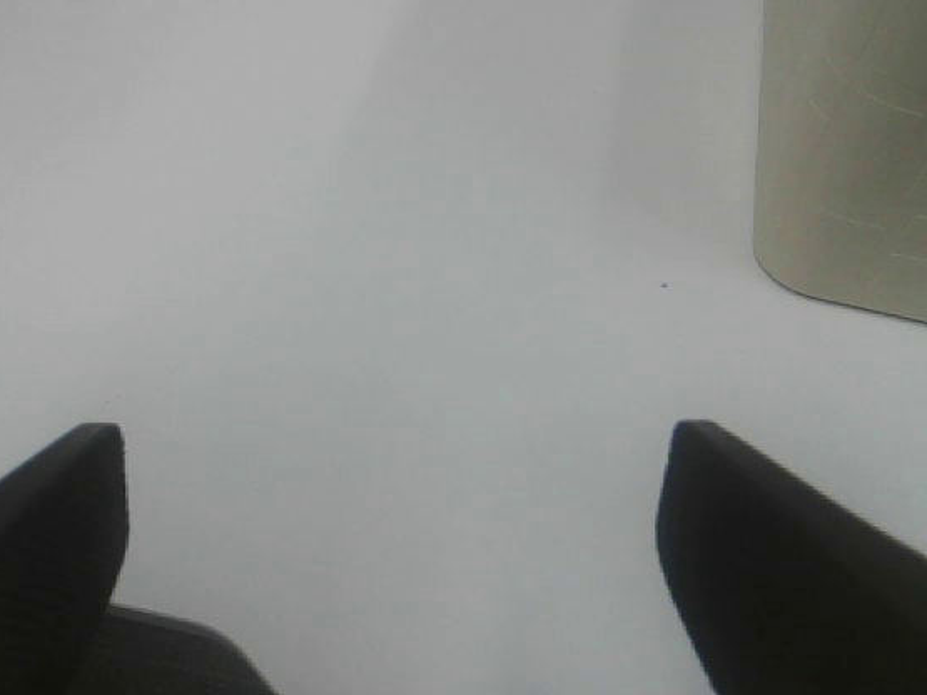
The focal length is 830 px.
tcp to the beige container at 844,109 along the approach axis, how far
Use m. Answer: ~0.259 metres
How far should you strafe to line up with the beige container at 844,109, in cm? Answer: right: 20.0 centimetres
